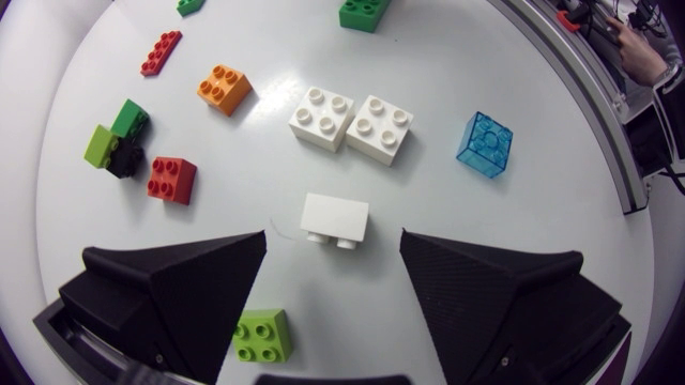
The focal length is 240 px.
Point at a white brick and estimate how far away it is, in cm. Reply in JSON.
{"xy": [334, 218], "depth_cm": 11.6}
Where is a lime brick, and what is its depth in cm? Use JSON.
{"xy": [262, 337], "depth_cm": 11.0}
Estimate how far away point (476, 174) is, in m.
0.14
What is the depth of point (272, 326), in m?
0.12
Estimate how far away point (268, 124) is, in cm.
17.0
